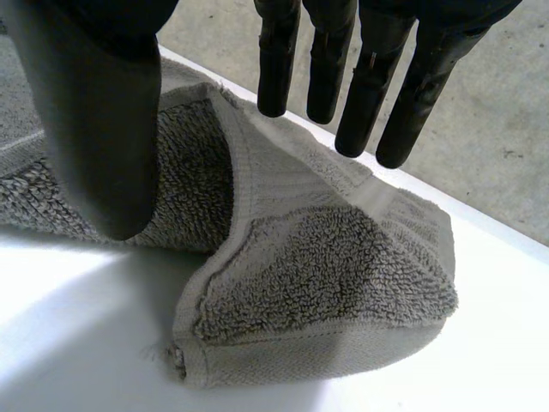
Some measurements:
Of the two, the point at (442, 120) and the point at (226, 34), the one nearest the camera is the point at (442, 120).
The distance of the point at (523, 124) from the point at (226, 34) is about 56.4 cm.
From the viewpoint of this photo, the point at (523, 124) is 53.5 cm away.
The point at (504, 211) has a depth from the camera of 57.3 cm.
The point at (497, 39) sits 52.2 cm from the camera.
From the point at (389, 109) to the point at (497, 39) it is 18.5 cm.
The point at (512, 150) appears at a camera distance of 54.8 cm.
The picture puts the point at (389, 109) at a depth of 60.2 cm.
